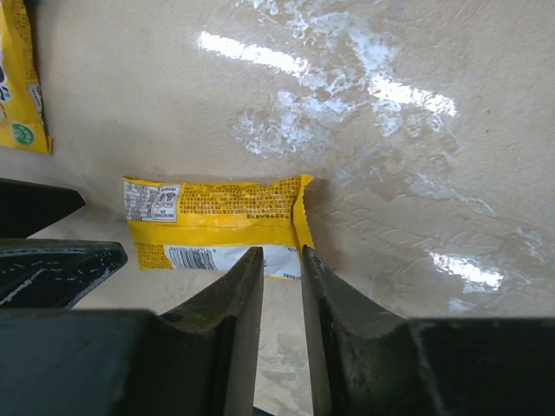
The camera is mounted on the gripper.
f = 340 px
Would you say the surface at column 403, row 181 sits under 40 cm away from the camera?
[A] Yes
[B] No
[A]
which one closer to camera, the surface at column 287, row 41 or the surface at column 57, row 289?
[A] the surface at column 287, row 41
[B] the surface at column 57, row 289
[B]
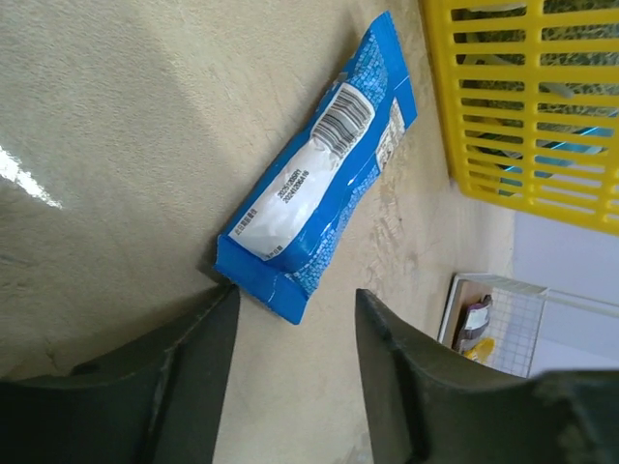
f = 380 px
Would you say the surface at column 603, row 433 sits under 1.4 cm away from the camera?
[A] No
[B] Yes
[A]
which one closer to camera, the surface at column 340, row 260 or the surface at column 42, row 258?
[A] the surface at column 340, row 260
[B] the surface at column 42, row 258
[B]
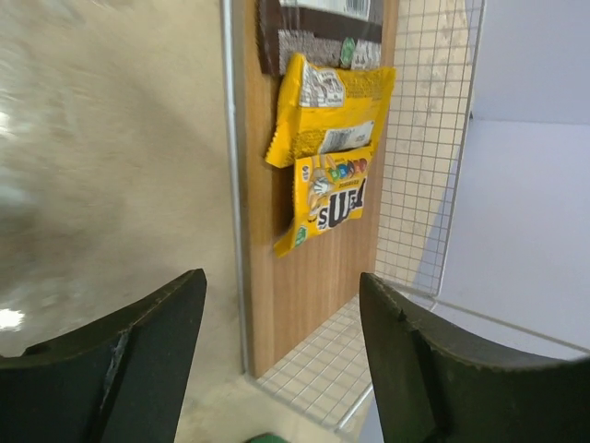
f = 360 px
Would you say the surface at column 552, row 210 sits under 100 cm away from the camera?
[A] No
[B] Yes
[B]
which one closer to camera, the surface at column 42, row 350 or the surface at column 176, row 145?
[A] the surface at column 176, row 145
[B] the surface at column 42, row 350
[B]
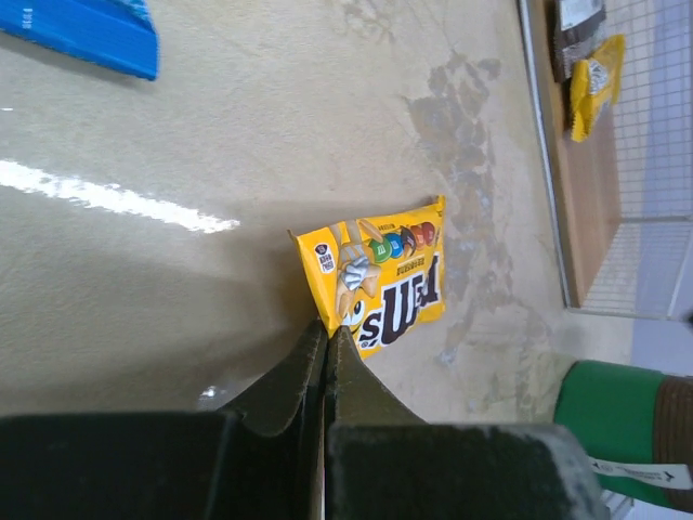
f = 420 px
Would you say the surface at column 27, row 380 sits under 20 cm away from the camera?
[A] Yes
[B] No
[A]
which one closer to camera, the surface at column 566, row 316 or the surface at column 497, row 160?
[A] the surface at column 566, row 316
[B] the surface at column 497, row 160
[B]
